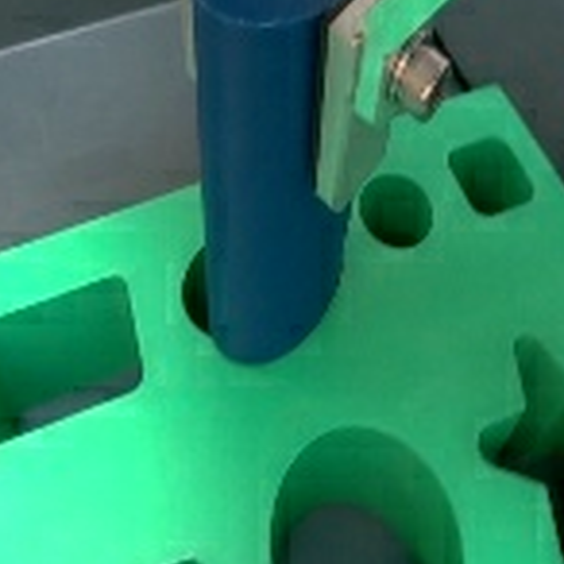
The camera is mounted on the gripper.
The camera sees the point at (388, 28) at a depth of 4.1 inches.
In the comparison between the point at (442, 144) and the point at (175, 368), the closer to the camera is the point at (175, 368).
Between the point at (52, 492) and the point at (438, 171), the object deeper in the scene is the point at (438, 171).
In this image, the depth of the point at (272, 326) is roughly 6.9 inches.
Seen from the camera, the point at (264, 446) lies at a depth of 7.1 inches.
